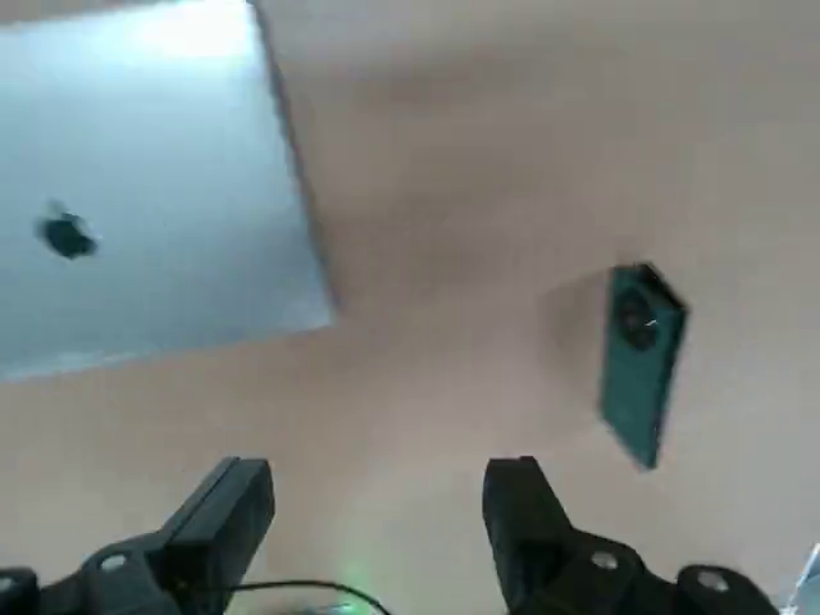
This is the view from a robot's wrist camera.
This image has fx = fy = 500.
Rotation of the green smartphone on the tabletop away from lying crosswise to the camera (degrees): 83
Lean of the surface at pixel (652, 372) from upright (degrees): 12
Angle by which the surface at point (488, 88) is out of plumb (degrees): 90
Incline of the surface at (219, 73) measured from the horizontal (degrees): 1
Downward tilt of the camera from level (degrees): 59
